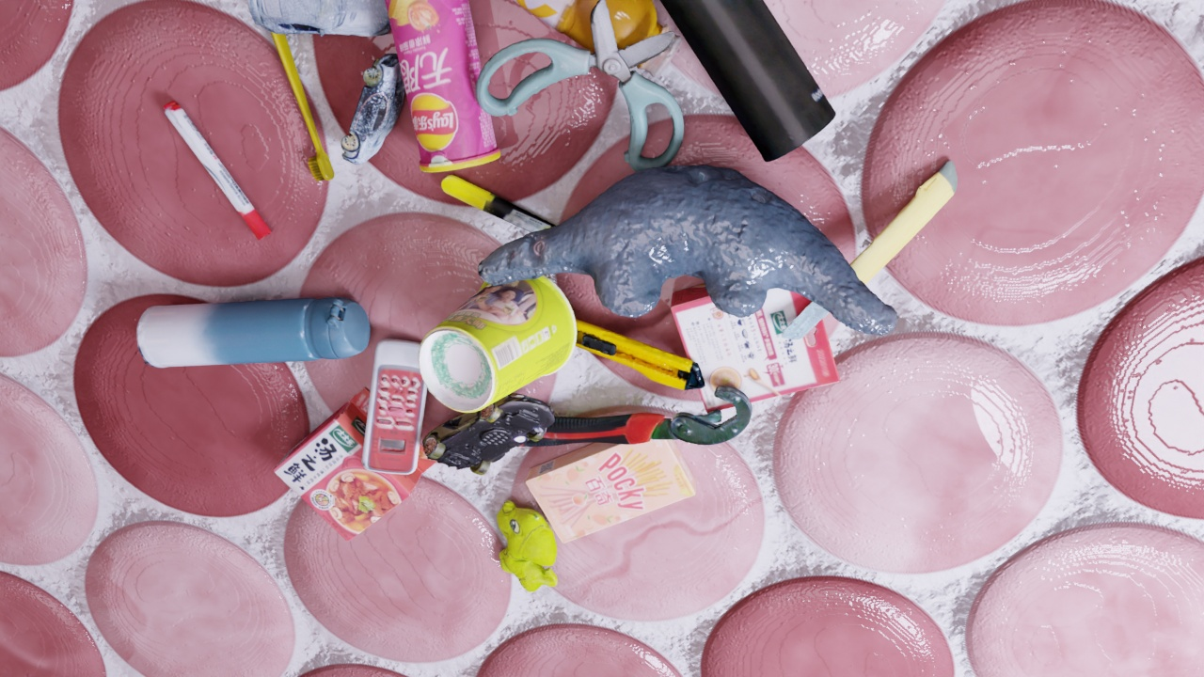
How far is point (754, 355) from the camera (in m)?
0.772
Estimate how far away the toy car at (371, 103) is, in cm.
76.0
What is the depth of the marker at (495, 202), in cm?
79.7
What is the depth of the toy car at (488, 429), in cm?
85.1
